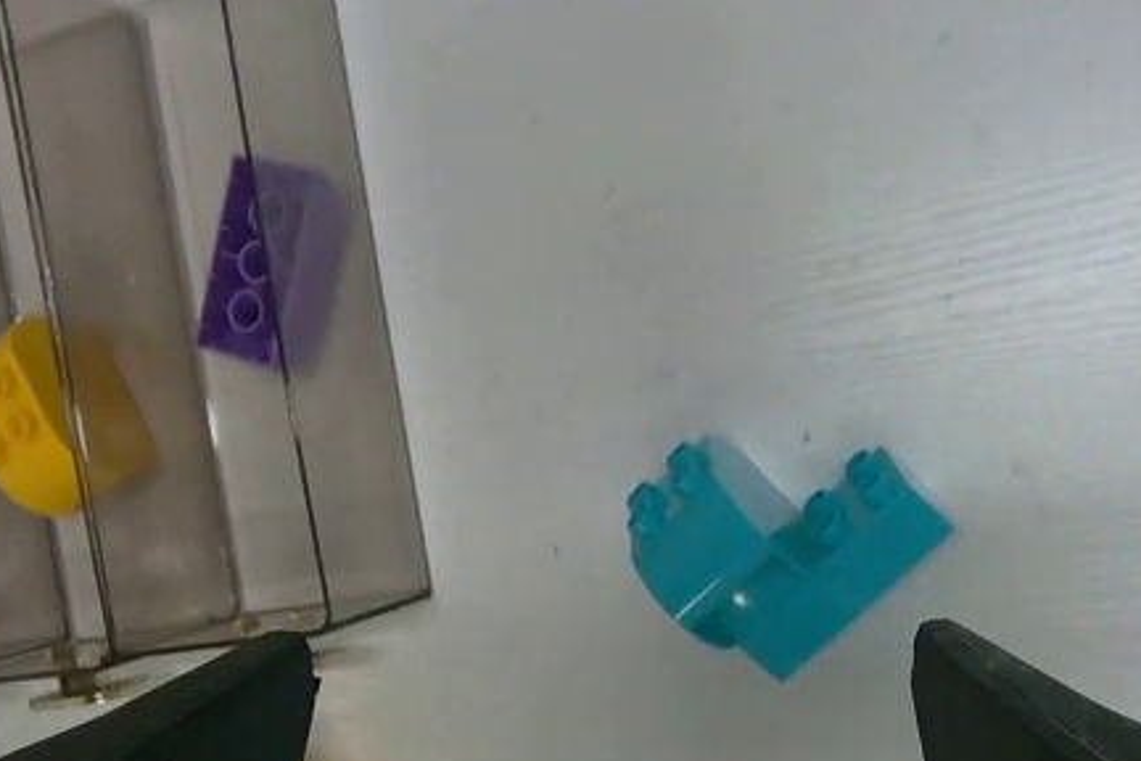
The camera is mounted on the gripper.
Suppose a toy car drives from the purple brick at column 276, row 273 straight to the photo's left side. Does it have to cross the middle of the photo?
Answer: no
After turning the image 90 degrees clockwise, is the purple brick at column 276, row 273 above or below the yellow brick at column 11, row 410?
Answer: below
With col = 1 - int(2 * x / width), which index would the yellow brick at column 11, row 410 get, column 0 or column 1?
Answer: column 1
